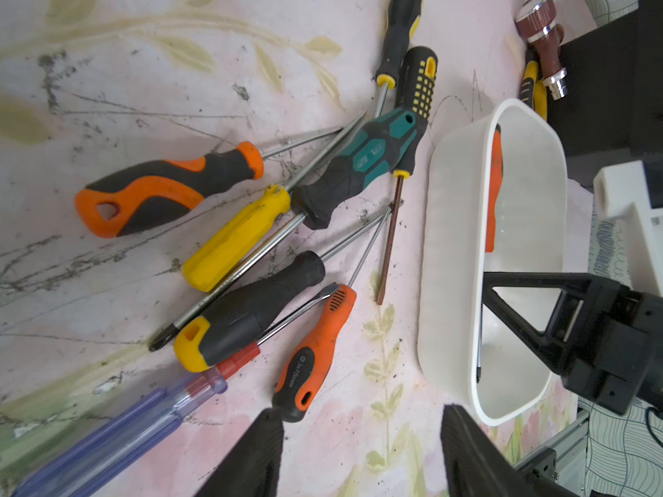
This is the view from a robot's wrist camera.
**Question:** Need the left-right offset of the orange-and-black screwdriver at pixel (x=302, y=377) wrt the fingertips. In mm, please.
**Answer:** left 36 millimeters

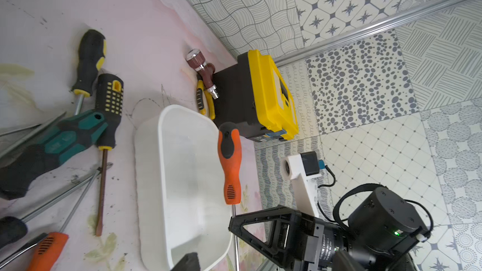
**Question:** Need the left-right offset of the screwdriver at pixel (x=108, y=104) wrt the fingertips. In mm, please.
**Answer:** left 198 millimeters

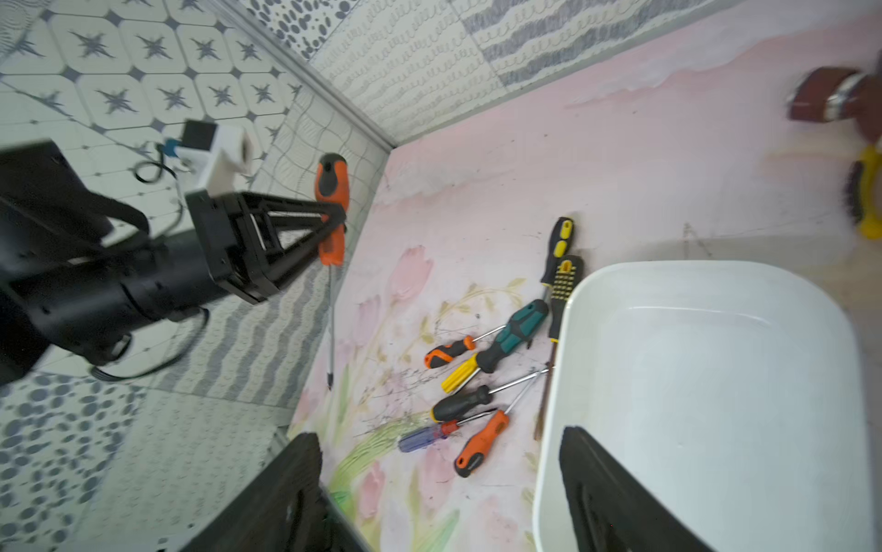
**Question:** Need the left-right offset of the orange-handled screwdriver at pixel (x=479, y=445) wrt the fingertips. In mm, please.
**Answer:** right 47 millimeters

